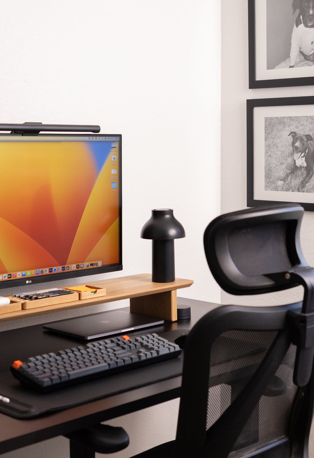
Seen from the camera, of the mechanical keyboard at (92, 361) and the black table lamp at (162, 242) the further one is the black table lamp.
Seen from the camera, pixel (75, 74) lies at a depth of 2.54 metres.
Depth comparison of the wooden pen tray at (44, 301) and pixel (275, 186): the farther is pixel (275, 186).
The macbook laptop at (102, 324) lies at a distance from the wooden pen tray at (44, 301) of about 0.23 metres.
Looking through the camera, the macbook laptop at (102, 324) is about 2.36 metres away.
